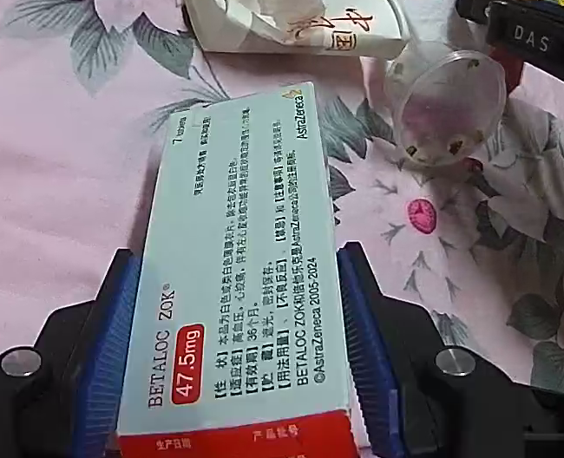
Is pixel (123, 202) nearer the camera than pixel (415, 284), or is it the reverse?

pixel (123, 202)

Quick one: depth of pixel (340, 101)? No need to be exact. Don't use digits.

two hundred thirty-seven millimetres

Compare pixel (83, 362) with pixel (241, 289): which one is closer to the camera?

pixel (83, 362)

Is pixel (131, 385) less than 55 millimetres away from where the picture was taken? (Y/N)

N

